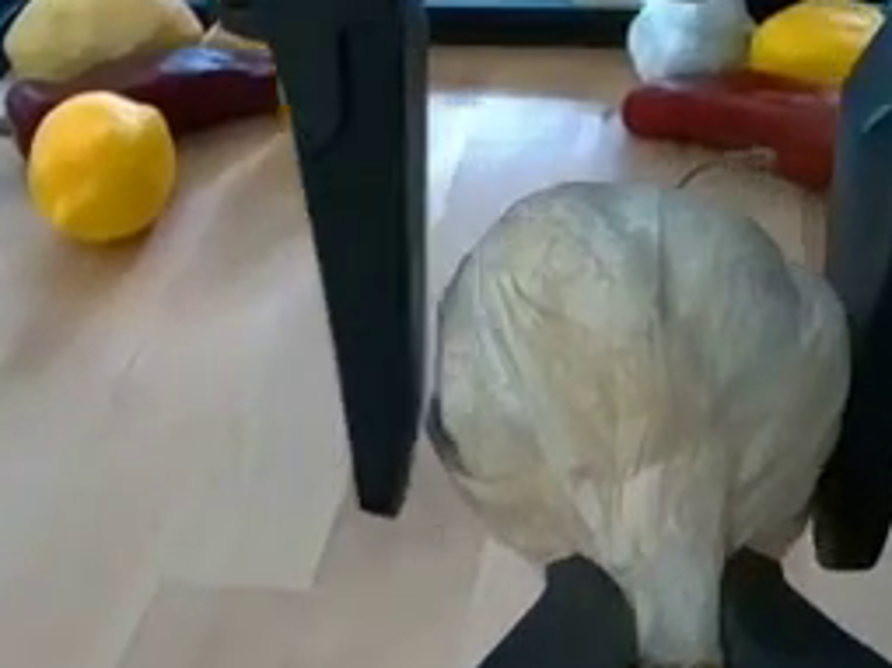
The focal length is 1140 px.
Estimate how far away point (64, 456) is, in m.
0.37
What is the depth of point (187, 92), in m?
0.49
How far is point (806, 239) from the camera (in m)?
0.43
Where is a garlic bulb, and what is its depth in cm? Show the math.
Position in the image: (645, 351)
Endpoints: (500, 540), (844, 325)
Span in the image = √((844 - 500)² + (540 - 325)²) = 406 px
Real span ≈ 4.2 cm
Depth = focal length · real span / span in the image = 1140 · 4.2 / 406 = 11.8 cm
